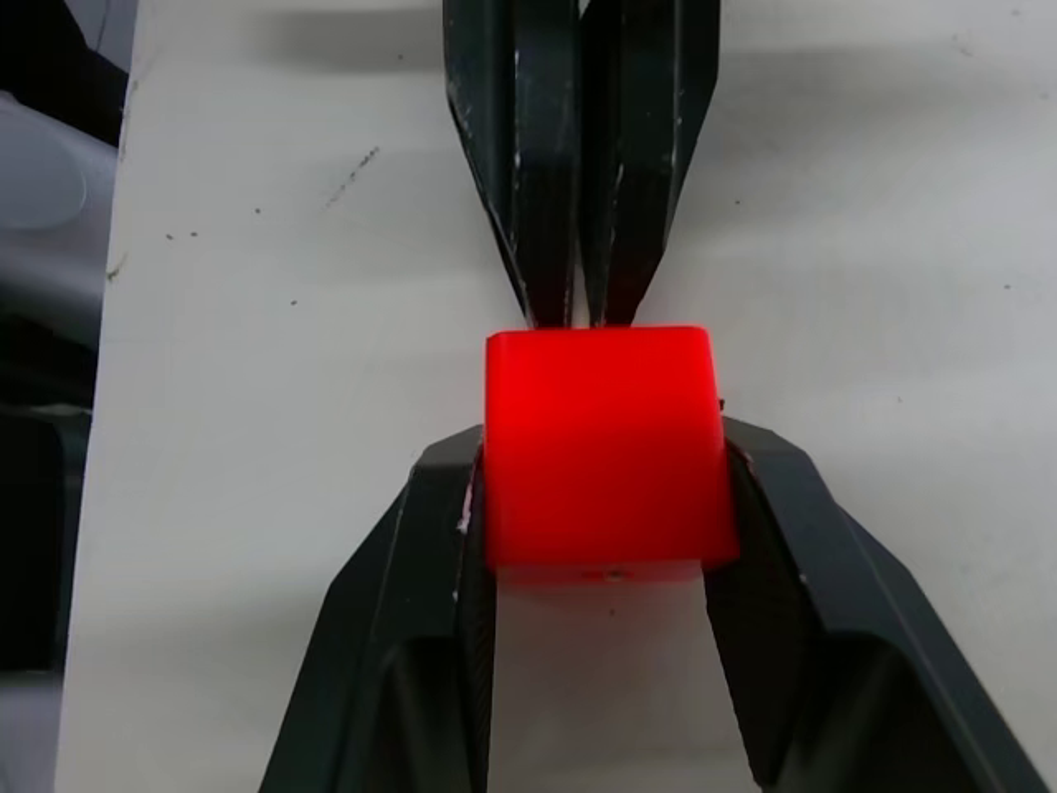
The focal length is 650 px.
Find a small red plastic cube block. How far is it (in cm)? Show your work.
Pixel: (606, 488)
Endpoints: (484, 457), (723, 451)
Apparent span = √((723 - 484)² + (457 - 451)²) = 239 px
True span ≈ 2.8 cm
Distance = focal length · true span / apparent span = 650 · 2.8 / 239 = 7.6 cm
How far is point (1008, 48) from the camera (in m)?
0.138
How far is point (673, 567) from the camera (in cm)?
7.7
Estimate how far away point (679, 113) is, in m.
0.084
